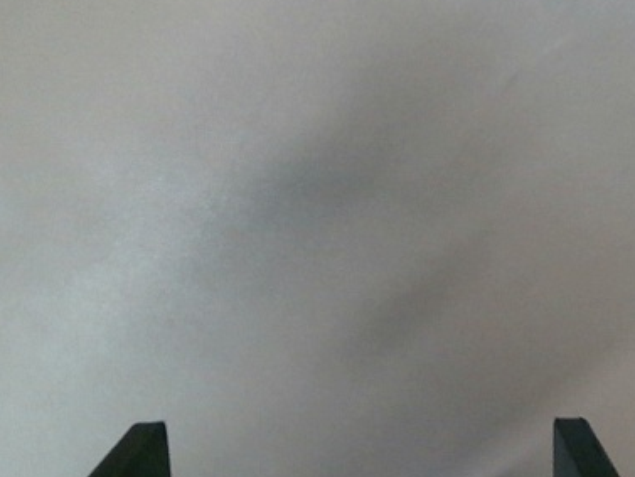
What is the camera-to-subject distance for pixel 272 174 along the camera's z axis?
15.09 inches

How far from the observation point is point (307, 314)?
0.42 m

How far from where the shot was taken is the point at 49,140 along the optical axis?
0.40 meters

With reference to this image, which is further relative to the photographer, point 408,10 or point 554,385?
point 554,385

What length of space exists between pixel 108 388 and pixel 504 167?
311 millimetres

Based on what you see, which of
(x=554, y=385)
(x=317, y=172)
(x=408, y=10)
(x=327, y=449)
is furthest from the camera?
(x=327, y=449)

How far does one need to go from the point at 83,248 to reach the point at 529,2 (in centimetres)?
30.6

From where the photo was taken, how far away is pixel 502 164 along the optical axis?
352 mm

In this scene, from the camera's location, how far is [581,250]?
0.36 m

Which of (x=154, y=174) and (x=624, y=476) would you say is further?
(x=624, y=476)

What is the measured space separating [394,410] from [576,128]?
0.22 m

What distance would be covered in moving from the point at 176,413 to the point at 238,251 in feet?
0.46

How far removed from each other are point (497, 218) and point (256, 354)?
18.3cm

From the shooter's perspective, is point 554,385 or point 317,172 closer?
point 317,172

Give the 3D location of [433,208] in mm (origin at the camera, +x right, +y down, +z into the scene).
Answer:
(67, -18, 372)

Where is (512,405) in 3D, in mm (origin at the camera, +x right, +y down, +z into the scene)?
(128, 109, 421)

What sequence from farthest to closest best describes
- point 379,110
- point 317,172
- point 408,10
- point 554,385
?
point 554,385 → point 317,172 → point 379,110 → point 408,10

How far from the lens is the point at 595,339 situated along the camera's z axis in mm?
388

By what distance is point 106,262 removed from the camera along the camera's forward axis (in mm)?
433

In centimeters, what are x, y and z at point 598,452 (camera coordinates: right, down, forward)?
(5.6, 4.3, 12.7)

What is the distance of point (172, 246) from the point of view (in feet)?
1.37

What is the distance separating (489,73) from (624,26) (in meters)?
0.07

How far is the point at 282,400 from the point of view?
456mm
